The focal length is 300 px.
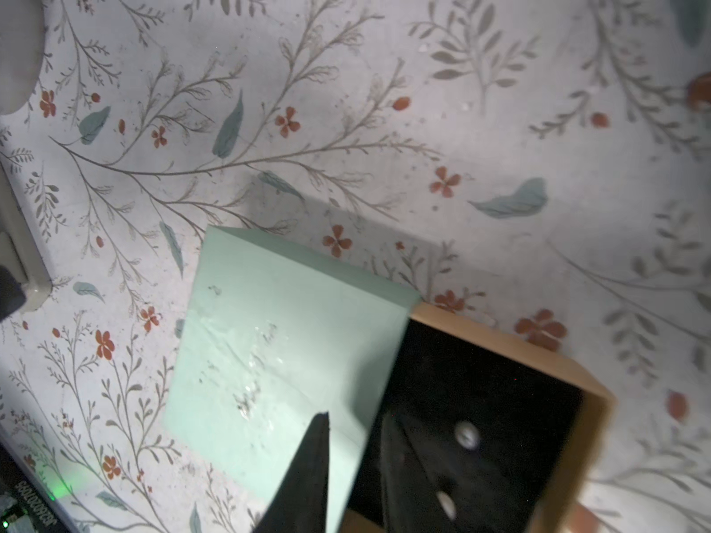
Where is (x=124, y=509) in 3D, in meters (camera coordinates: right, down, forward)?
(-0.152, 0.150, 0.201)

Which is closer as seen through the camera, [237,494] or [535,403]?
[535,403]

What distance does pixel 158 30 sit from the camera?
0.176 meters

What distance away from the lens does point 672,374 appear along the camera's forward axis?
0.106 meters

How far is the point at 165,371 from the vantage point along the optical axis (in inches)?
7.25

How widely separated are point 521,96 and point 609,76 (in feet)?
0.096

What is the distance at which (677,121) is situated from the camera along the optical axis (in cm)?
10.3

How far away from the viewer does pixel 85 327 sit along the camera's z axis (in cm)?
20.6

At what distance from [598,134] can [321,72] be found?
121mm

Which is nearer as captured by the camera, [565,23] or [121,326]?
[565,23]

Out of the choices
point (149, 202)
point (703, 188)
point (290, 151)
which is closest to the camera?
point (703, 188)

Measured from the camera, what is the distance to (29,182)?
22.0 centimetres

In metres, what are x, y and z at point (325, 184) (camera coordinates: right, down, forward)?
(-0.015, -0.037, 0.146)

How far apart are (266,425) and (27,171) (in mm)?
262

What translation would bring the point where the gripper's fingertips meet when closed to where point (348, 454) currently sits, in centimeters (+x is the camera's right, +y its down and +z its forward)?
(-0.4, 1.3, 1.2)

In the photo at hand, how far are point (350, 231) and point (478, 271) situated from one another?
0.059 metres

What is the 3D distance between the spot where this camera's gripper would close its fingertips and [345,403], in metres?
0.013

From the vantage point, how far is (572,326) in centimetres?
11.5

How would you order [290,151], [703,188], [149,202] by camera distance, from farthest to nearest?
[149,202] > [290,151] > [703,188]

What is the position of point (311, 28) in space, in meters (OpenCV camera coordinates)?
(-0.021, -0.108, 0.144)

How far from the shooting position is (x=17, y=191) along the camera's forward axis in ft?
0.742

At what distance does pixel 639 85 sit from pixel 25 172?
14.39 inches

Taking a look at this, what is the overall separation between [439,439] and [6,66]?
13.56 inches

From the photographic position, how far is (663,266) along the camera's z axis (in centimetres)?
10.5

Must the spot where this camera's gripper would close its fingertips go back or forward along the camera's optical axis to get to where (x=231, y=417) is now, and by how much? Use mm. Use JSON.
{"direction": "forward", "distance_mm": 28}

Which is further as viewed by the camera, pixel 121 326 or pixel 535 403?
pixel 121 326

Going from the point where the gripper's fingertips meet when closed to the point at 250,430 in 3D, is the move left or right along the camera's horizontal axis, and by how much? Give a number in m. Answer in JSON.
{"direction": "left", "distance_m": 0.043}
